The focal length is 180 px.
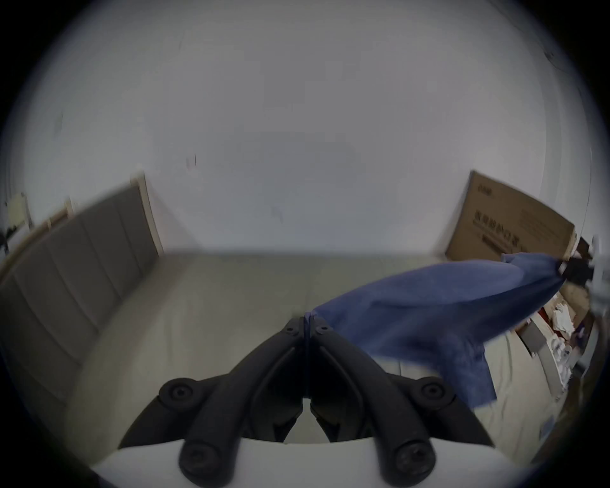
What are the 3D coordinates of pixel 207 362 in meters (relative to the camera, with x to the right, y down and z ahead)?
(-0.223, 0.267, 0.316)

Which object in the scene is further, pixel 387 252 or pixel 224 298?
pixel 387 252

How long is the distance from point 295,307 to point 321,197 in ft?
1.310

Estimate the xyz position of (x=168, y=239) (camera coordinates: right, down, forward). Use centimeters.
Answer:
(-64.7, -2.5, 69.8)

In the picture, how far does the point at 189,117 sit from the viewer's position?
458 mm

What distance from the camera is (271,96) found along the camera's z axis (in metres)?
0.459

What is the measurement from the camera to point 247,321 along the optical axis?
436 millimetres

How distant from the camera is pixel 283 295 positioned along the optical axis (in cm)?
53.2

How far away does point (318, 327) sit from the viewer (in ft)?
0.305

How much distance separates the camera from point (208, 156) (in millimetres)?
544

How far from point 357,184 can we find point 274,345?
2.147 feet

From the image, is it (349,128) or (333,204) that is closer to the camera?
(349,128)

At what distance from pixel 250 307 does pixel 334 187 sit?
49.3 centimetres

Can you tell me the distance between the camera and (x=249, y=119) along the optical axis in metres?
0.496

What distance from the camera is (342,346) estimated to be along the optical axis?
0.246ft

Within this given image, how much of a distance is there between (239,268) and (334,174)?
484 mm

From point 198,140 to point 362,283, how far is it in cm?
78.2

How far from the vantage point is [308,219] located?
0.695 m

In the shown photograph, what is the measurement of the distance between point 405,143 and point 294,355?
2.466 feet

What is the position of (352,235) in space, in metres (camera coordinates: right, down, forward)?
(0.198, -0.039, 0.740)
